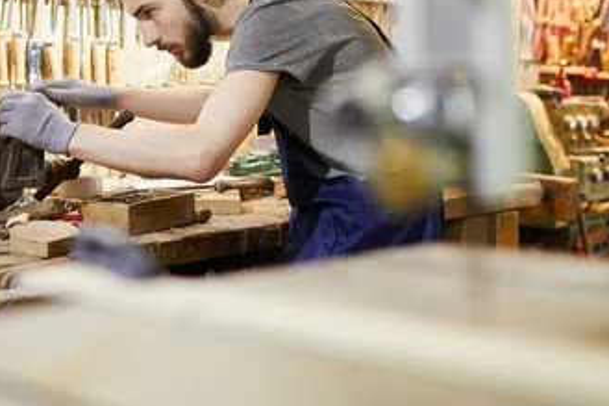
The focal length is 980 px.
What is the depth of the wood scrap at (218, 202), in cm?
266.2
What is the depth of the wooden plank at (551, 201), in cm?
367.2
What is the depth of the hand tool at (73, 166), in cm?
251.8
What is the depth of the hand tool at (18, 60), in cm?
384.8
